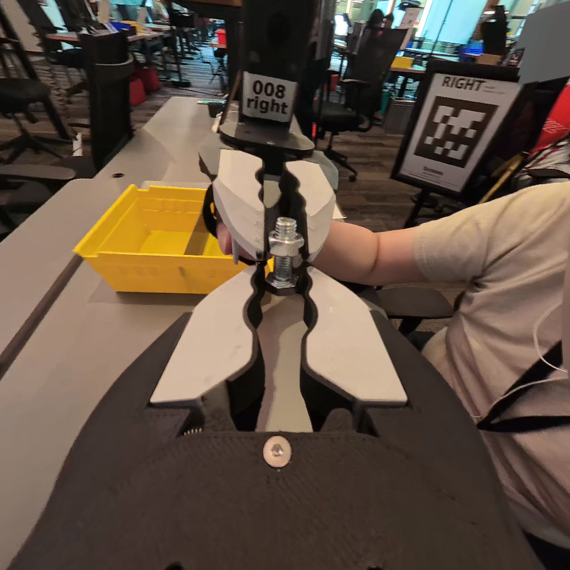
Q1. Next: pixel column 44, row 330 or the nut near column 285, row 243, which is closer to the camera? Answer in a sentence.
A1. Comparing pixel column 44, row 330 and the nut near column 285, row 243, the smaller distance from the camera belongs to the nut near column 285, row 243.

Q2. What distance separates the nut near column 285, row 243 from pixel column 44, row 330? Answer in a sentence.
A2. The nut near column 285, row 243 and pixel column 44, row 330 are 462 millimetres apart.

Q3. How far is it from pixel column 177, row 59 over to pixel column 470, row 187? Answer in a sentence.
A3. The straight-line distance between pixel column 177, row 59 and pixel column 470, row 187 is 5696 millimetres.

